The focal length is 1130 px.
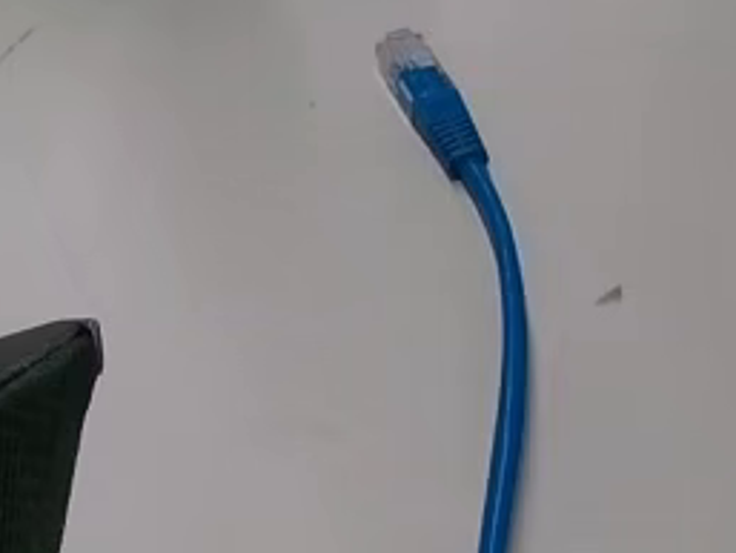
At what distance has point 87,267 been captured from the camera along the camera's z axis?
227mm

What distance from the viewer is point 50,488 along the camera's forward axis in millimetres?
91

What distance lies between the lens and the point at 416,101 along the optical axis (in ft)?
0.822

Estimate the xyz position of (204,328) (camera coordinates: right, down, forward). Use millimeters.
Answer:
(-31, 10, 217)

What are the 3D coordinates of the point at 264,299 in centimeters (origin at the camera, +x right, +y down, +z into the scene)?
(-2.0, 0.4, 22.1)

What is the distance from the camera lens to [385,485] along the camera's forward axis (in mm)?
196

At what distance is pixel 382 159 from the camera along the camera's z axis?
0.244 m

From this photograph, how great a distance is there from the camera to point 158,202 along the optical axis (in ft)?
0.777

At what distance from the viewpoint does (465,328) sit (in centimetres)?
21.7

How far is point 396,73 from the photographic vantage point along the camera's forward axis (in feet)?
0.848

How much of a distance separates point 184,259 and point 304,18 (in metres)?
0.076

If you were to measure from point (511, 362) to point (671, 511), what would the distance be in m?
0.039

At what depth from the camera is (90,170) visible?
24.2 centimetres

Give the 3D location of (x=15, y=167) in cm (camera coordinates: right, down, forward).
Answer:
(-7.6, -2.3, 24.2)

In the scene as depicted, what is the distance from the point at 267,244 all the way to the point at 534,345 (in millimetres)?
57

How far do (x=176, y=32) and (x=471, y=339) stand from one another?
0.110m

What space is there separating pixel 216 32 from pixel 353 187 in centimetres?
6.0
